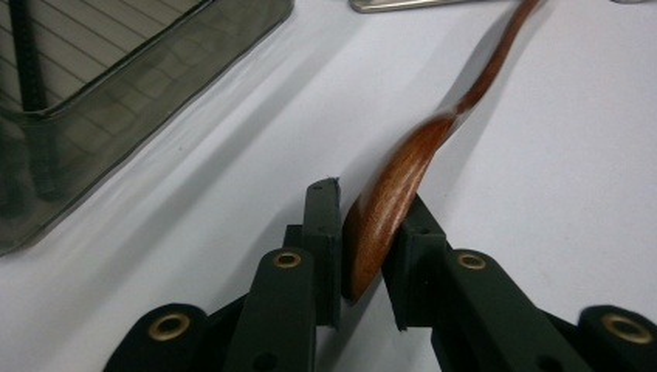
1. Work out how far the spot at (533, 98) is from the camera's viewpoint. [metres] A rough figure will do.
0.14
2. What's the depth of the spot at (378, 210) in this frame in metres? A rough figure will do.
0.08
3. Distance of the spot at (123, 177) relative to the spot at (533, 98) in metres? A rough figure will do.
0.17
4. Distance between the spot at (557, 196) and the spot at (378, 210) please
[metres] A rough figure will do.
0.08
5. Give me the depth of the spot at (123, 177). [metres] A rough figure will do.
0.12
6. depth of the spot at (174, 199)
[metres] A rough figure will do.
0.12
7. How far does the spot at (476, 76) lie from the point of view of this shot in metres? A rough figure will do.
0.15
